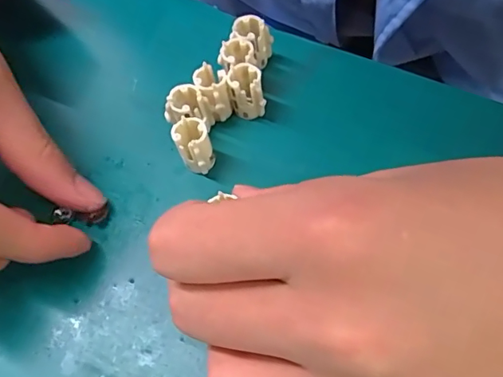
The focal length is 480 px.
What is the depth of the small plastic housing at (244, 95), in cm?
21.4
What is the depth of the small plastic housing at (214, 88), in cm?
21.4
